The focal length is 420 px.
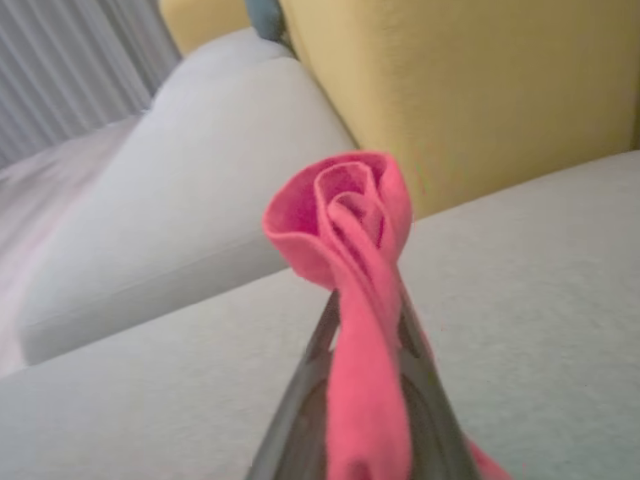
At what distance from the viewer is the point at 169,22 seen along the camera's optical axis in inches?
101.52

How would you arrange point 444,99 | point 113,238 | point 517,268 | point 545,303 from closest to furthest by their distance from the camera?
point 545,303, point 517,268, point 444,99, point 113,238

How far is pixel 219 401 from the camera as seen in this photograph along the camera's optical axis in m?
0.284

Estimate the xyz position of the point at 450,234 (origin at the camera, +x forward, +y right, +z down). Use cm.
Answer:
(36.4, 11.6, -0.5)

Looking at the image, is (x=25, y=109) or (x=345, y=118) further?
(x=25, y=109)

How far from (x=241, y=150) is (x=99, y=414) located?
0.524m

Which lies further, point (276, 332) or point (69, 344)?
point (69, 344)

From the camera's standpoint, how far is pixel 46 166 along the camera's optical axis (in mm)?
3093

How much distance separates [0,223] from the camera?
2321 millimetres

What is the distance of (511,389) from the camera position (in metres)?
0.217

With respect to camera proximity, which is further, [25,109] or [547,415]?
[25,109]

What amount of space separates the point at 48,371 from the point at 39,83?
3.721 meters

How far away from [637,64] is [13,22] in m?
3.939

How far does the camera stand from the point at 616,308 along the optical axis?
0.774 feet

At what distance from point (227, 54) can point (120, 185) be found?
1.168 m

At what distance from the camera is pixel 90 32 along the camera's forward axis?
10.646ft

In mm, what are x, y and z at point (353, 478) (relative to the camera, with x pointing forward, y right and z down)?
(58, 5, 35)

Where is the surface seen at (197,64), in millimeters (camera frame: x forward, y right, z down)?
(1865, -516, -744)

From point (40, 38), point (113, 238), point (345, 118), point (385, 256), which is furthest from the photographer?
point (40, 38)

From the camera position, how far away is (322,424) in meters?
0.068

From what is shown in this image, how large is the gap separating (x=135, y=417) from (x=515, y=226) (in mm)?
331

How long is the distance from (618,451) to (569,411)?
2.7cm

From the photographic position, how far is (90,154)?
2.914 metres
